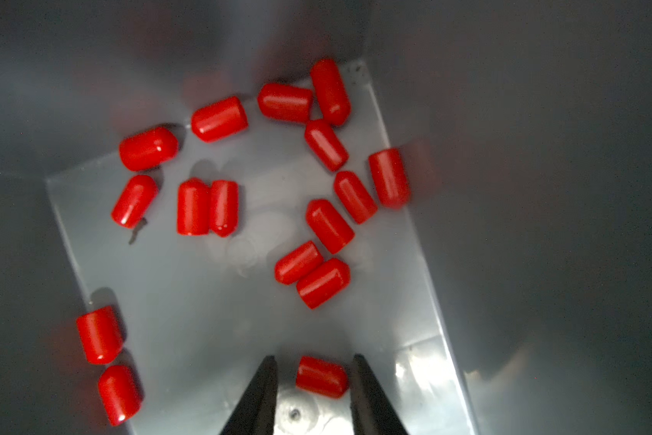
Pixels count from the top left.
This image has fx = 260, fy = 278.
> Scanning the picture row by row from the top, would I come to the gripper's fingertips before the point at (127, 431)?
yes
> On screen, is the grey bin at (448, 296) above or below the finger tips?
above
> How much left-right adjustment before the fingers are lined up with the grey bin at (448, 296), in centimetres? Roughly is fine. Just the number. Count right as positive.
5
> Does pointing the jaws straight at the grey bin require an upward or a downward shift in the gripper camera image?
up
